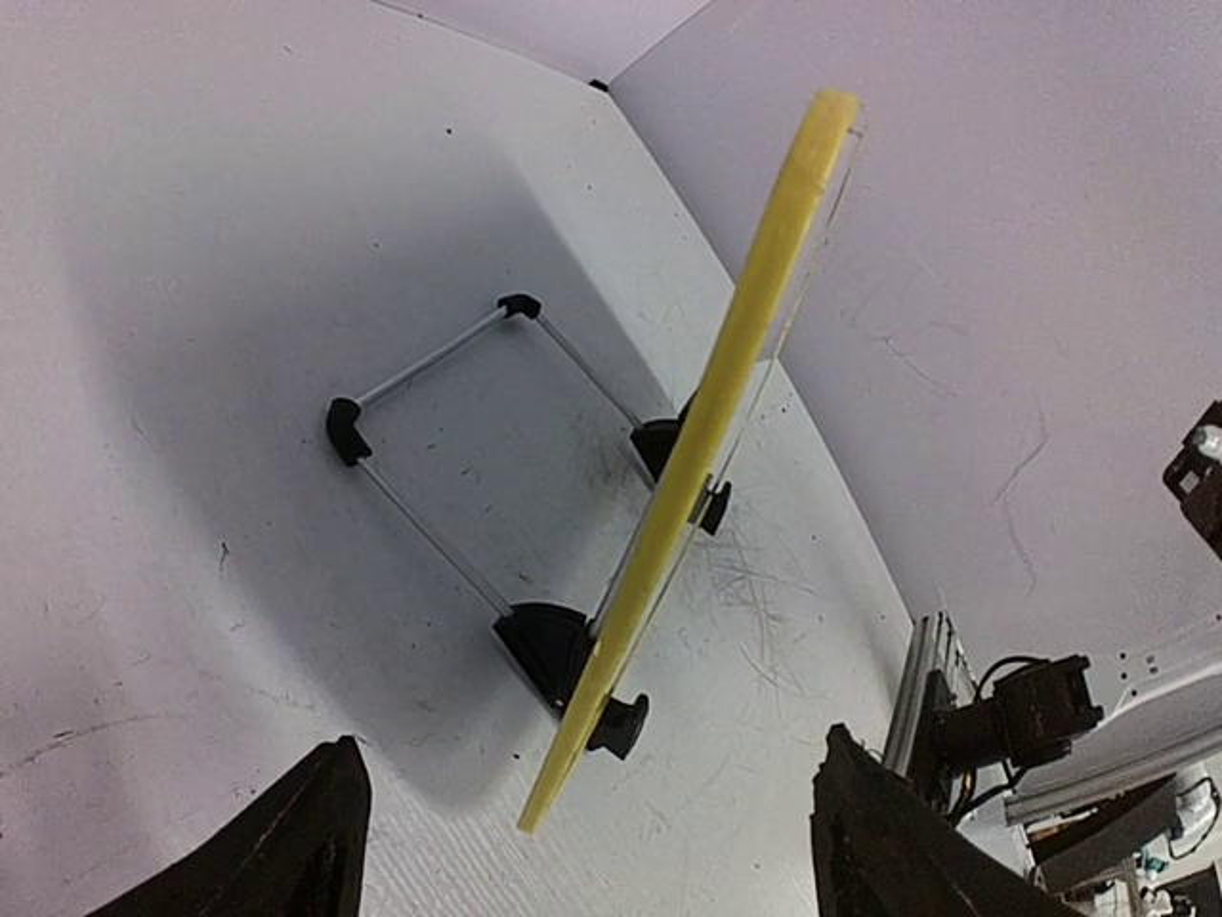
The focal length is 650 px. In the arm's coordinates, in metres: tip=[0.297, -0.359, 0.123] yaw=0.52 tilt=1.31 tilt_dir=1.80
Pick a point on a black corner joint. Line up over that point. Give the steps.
Black corner joint: at (346, 438)
Where the gripper would land: (303, 816)
Error right in the image: about -0.020 m (measured parallel to the ground, though from here the point appears right of the landing spot)
Error up in the image: about 0.127 m
Image right, in the arm's axes = (cos(yaw), sin(yaw)) = (cos(0.52), sin(0.52)) = (0.868, 0.497)
Image up, in the arm's axes = (-sin(yaw), cos(yaw)) = (-0.497, 0.868)
Move = error right * image right + error up * image up = -0.020 * (0.868, 0.497) + 0.127 * (-0.497, 0.868) = (-0.080, 0.100) m
Target = tip + move = (0.297, -0.359) + (-0.080, 0.100) = (0.217, -0.259) m
Length of the move = sqrt((-0.080)^2 + 0.100^2) = 0.128 m
Lined up before moving (within 0.02 m)? 0.128 >= 0.02, so no
